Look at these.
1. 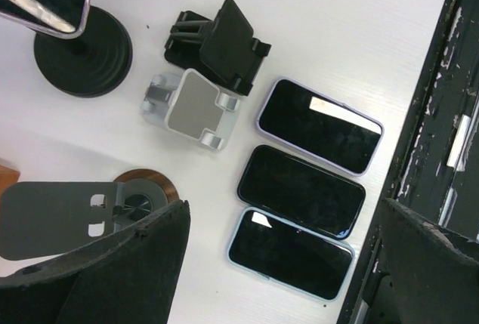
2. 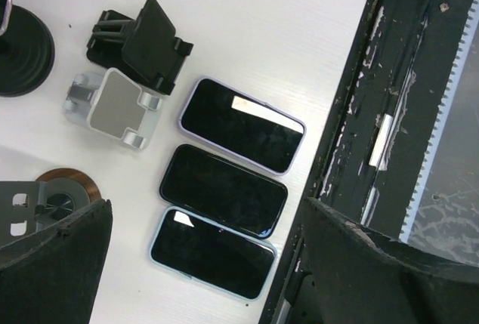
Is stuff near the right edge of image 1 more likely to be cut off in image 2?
no
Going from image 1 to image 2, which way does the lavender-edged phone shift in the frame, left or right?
left
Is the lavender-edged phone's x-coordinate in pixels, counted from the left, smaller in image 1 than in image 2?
no
